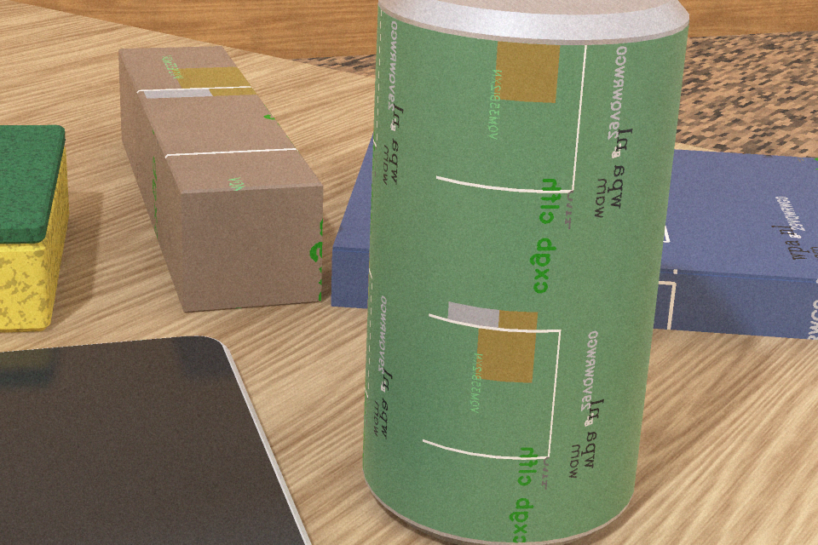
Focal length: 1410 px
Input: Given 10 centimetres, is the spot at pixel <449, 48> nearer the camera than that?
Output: no
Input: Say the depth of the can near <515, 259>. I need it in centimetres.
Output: 28.6
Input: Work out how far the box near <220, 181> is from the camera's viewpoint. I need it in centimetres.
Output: 42.4
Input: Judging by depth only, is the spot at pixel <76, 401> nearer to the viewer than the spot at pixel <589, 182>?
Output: no
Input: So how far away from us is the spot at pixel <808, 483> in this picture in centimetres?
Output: 35.1
